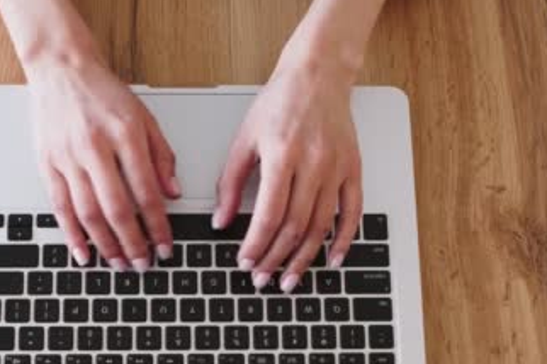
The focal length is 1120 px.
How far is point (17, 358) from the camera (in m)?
0.69
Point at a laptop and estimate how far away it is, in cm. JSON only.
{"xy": [175, 335], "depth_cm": 69.2}
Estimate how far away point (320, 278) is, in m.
0.70
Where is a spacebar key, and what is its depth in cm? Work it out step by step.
Location: (203, 227)
Endpoints: (172, 227), (245, 228)
Apparent span = √((245 - 172)² + (228 - 227)²) = 73 px
Physical span ≈ 4.6 cm
Distance = focal length · physical span / apparent span = 1120 · 4.6 / 73 = 70.6 cm
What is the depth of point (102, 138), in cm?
70.1
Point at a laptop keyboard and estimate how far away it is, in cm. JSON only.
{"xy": [175, 305], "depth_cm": 69.6}
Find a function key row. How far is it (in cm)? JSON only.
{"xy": [186, 359], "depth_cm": 68.9}
